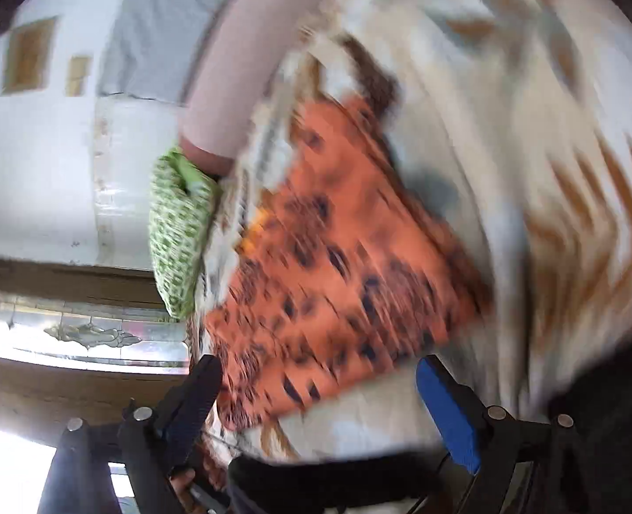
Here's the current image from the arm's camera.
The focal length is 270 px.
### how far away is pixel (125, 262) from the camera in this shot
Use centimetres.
approximately 124.4 centimetres

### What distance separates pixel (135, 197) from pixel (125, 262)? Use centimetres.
approximately 43.2 centimetres

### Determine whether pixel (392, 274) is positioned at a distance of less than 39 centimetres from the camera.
yes

